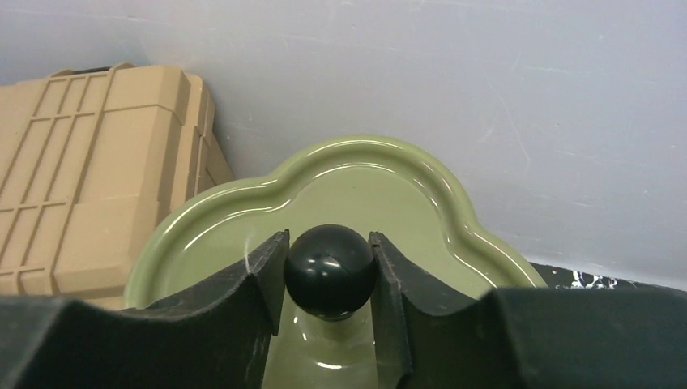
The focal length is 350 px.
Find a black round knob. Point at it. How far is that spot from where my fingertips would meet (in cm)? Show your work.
Where the fingertips would meet: pixel (325, 239), depth: about 14.9 cm
Black round knob: pixel (330, 267), depth: about 11.2 cm
Ahead = object depth - fingertip depth = 11.2 - 14.9 = -3.7 cm
Right of the fingertips: about 0.3 cm
Down from the fingertips: about 0.4 cm
Total distance = sqrt(ahead^2 + right^2 + down^2) = sqrt((-3.7)^2 + 0.3^2 + 0.4^2) = 3.7 cm
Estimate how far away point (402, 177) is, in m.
0.21
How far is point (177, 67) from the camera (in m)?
0.32
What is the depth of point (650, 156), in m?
0.29
